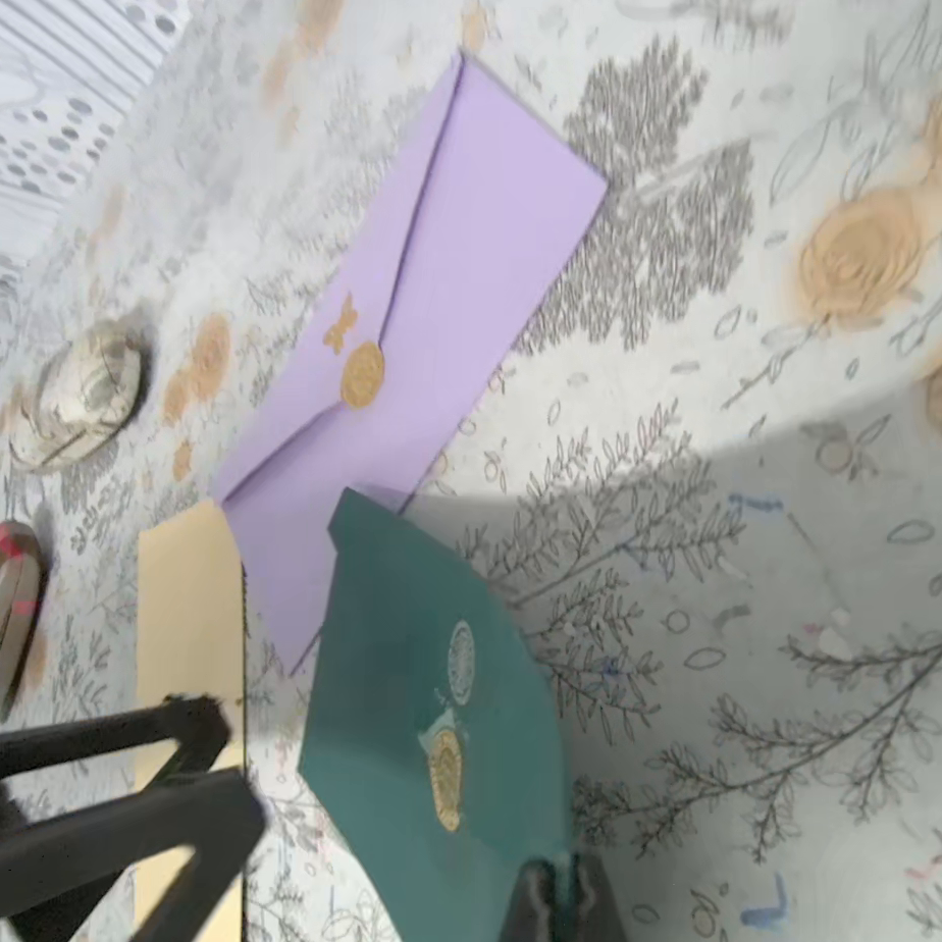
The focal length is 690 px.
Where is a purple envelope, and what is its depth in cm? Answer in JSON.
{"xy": [483, 204], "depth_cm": 24.3}
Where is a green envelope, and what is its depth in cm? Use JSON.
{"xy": [429, 692], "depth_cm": 21.4}
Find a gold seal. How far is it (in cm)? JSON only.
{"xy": [442, 761], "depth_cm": 20.3}
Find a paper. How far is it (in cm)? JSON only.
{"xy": [192, 573], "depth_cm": 35.0}
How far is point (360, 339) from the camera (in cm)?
28.2
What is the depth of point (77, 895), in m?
0.205
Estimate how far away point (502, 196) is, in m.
0.238
